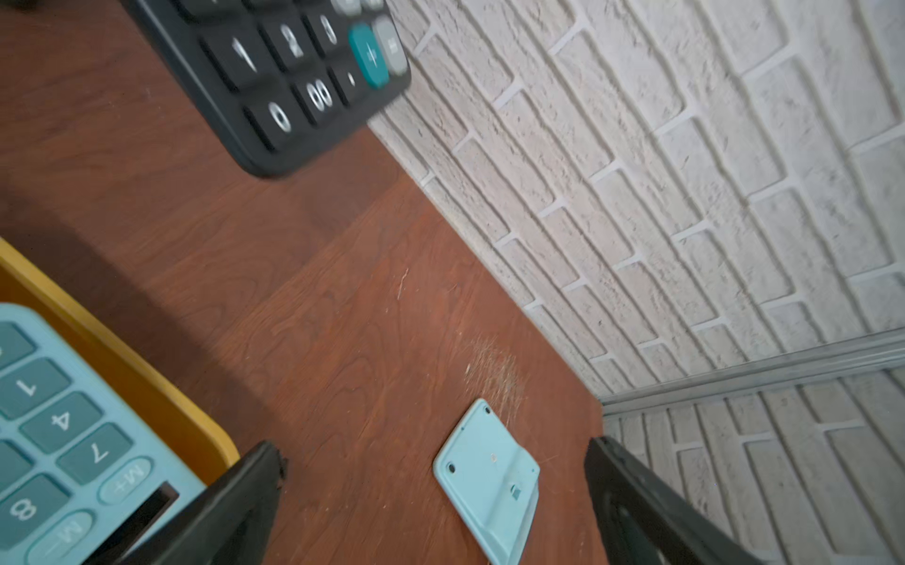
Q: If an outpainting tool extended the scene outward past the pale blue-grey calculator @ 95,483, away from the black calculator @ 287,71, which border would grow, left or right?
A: left
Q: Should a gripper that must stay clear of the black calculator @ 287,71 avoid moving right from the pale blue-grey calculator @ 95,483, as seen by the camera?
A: yes
